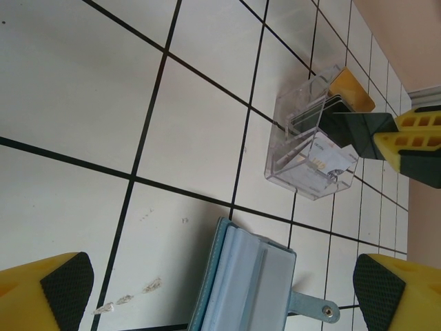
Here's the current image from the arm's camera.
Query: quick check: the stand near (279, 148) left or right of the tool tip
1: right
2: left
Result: 1
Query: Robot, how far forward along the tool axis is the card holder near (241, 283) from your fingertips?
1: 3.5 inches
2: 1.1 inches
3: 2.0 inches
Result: 1
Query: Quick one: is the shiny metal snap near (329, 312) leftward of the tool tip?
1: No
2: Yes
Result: 1
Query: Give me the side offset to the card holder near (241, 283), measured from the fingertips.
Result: Right by 0.6 inches.
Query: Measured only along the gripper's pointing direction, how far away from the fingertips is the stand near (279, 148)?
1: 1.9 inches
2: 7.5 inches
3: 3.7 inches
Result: 2
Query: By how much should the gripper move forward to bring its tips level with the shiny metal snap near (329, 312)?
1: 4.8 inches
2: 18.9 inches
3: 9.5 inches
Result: 1
